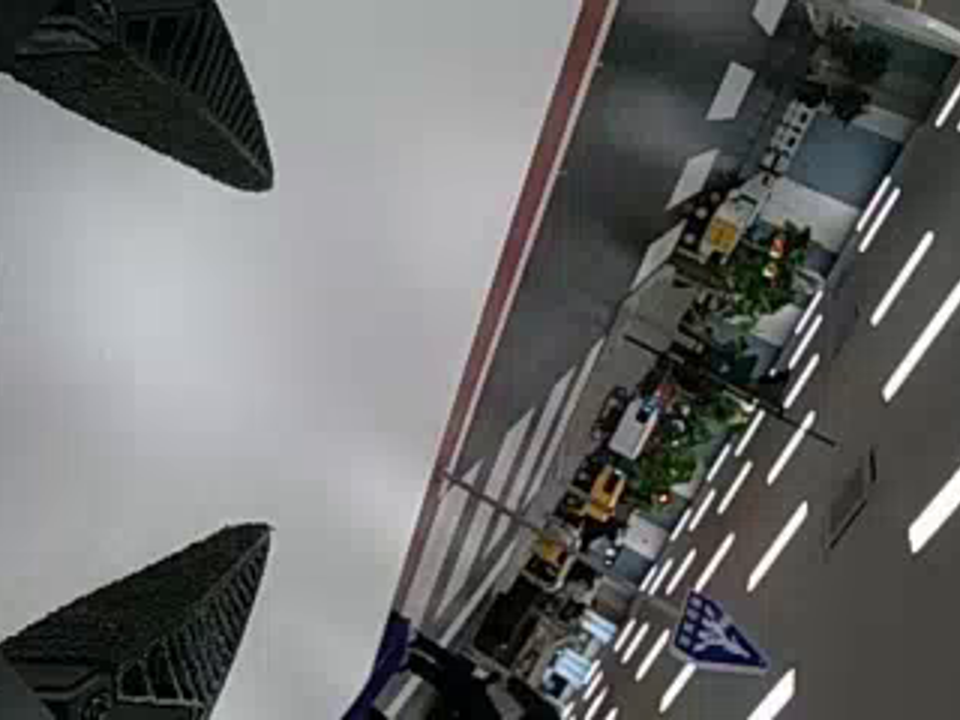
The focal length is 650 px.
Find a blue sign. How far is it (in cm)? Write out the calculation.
Position in the image: (715, 646)
Edge pixels: (679, 622), (765, 656)
Apparent size = sqrt((765 - 679)^2 + (656 - 622)^2) = 92 px
Physical size: about 44.4 cm
Depth = focal length * physical size / apparent size = 650 * 44.4 / 92 = 313.7 cm
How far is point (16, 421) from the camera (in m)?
0.240
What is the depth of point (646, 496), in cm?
792.5
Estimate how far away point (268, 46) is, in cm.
26.0
